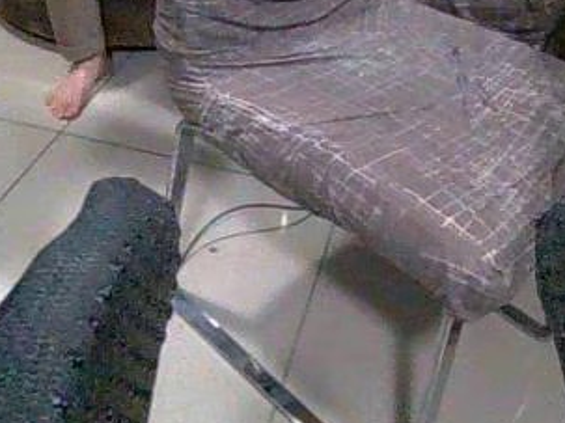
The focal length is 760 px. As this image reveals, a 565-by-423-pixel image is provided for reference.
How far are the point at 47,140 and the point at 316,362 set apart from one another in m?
0.666

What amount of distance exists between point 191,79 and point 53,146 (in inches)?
24.66

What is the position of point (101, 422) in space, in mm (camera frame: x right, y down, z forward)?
(-17, 20, 74)

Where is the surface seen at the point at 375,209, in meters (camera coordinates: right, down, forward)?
(0.085, -0.003, 0.700)

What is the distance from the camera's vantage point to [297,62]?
2.832 feet

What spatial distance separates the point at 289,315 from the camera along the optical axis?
1127mm

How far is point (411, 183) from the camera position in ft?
2.318

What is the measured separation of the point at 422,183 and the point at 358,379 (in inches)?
16.78

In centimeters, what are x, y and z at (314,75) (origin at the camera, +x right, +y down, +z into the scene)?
(3.4, -15.3, 84.3)

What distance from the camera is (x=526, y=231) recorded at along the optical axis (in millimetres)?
683

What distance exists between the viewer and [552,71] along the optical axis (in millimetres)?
865

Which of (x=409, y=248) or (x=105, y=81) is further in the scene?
(x=105, y=81)

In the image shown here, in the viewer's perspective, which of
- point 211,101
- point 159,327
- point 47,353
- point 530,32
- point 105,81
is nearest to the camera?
point 47,353

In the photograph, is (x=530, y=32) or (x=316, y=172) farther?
(x=530, y=32)

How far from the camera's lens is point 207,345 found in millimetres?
1080

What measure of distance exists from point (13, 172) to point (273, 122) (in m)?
0.709

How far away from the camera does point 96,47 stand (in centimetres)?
145.9

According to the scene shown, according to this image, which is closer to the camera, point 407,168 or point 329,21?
point 407,168

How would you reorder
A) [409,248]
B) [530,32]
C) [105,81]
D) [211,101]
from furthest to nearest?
[105,81] > [530,32] > [211,101] > [409,248]

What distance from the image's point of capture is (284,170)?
76.6cm

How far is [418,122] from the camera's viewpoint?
783mm

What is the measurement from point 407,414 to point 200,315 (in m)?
0.317

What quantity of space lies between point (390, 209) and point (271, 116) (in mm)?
173
